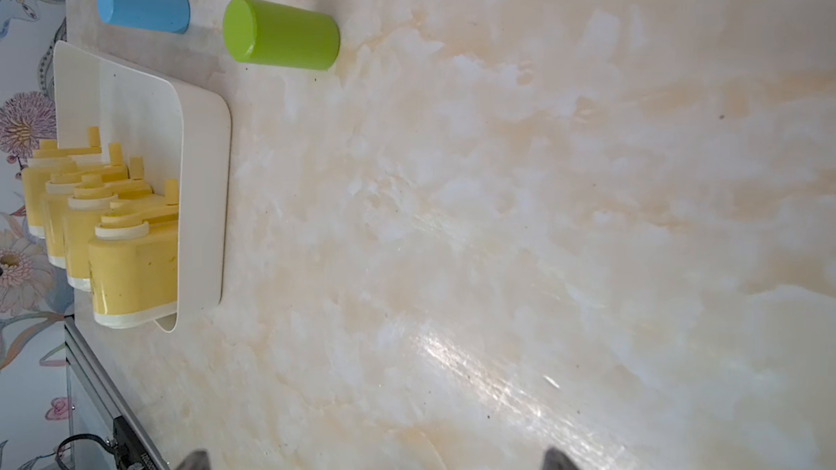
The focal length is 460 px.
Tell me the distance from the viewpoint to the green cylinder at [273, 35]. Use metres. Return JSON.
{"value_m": 0.23}
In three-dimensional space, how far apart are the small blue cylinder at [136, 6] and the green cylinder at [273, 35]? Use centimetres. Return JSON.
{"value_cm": 17}
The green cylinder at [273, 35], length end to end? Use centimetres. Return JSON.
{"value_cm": 6}
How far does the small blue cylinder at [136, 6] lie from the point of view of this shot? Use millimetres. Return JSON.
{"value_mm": 330}
